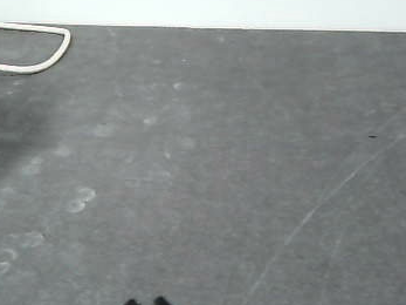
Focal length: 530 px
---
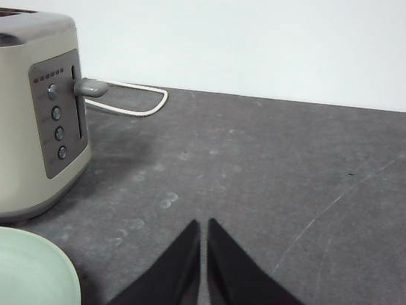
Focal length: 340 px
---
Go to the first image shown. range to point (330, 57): 63.8 cm
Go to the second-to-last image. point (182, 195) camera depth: 37.9 cm
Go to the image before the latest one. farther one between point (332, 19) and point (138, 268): Point (332, 19)
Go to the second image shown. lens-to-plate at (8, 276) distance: 27.4 cm
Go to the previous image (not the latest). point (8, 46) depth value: 64.4 cm
